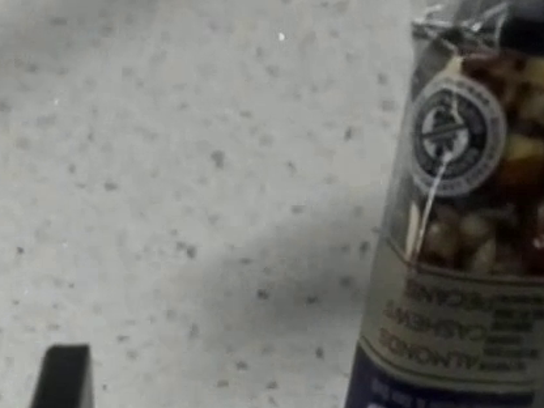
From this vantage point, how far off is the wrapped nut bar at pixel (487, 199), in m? 0.165 meters
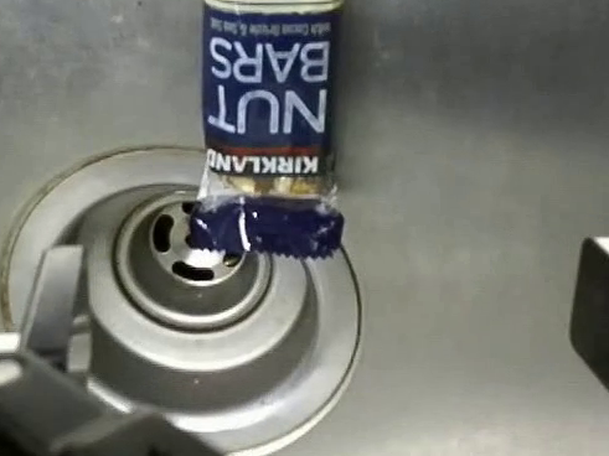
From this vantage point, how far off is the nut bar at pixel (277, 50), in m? 0.222 meters
